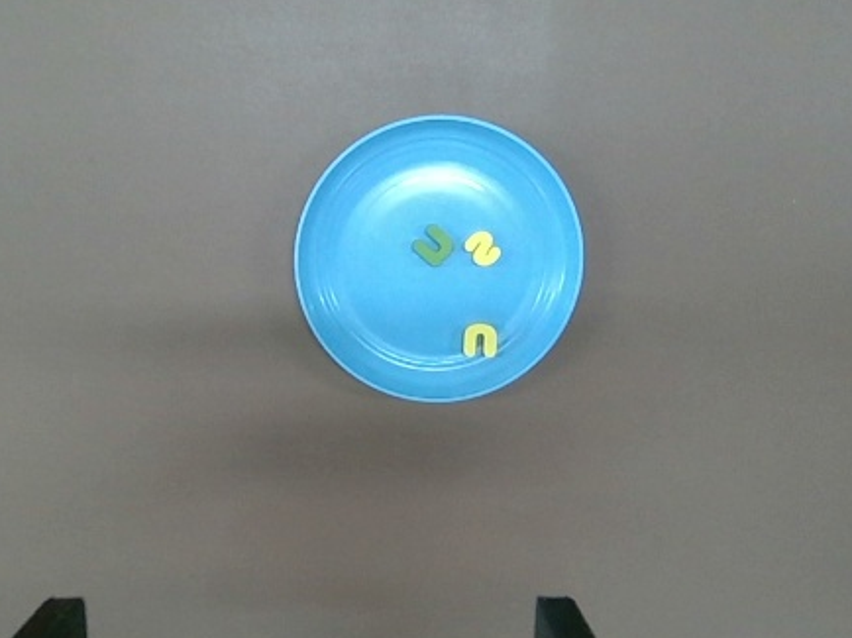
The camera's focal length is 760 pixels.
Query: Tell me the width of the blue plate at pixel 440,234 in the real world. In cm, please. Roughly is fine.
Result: 20 cm
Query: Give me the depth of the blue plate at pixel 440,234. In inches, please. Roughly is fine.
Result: 21 in
